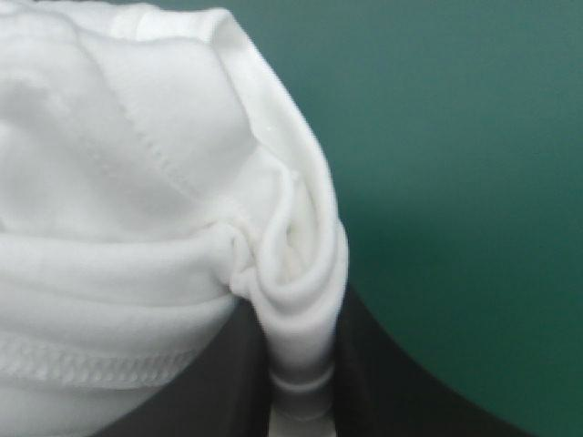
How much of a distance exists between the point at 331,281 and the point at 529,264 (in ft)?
0.296

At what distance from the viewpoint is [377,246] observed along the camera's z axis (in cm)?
15.0

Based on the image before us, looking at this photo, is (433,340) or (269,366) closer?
(269,366)

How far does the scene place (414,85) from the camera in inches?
5.53

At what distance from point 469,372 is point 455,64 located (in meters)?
0.106

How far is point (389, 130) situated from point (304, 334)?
76 millimetres

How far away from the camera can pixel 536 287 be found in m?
0.155

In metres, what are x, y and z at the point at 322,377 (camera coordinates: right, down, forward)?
(0.007, 0.040, 0.100)

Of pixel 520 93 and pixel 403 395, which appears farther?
pixel 520 93

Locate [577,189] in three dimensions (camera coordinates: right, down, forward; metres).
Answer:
(0.094, -0.002, 0.149)

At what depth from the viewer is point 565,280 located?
0.508ft

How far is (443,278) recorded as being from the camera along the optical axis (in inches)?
6.04

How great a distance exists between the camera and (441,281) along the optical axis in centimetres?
15.4

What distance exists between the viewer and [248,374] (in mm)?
77

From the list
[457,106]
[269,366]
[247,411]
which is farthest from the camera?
[457,106]

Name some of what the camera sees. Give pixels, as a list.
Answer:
- T-shirt (138, 183)

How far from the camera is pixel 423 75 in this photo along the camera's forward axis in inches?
5.51

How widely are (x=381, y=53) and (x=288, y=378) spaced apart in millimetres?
96
